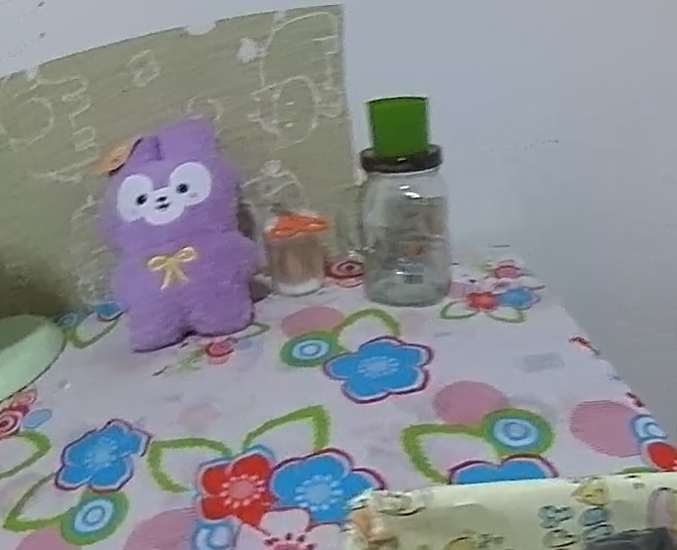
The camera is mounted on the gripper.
Q1. Quick one: pixel (528, 514) or pixel (554, 402), which is farther out from the camera?
A1. Pixel (554, 402)

Q2. Which one is more in the foreground, pixel (618, 291) or pixel (231, 136)?
A2. Pixel (231, 136)

Q3. Range to pixel (430, 96)? A rough figure will do.
A3. About 64 centimetres

Q4. What is the depth value of pixel (41, 371)? A rough figure will do.
A4. About 55 centimetres

Q5. Please report the distance between the lens and pixel (513, 29). A rough figure will do.
A5. About 62 centimetres

Q6. Any idea how far pixel (513, 29) is from pixel (554, 402)? A rough figure will do.
A6. About 41 centimetres

Q7. Using depth, how far is pixel (41, 371) from pixel (618, 291)? A rough figure will do.
A7. About 67 centimetres

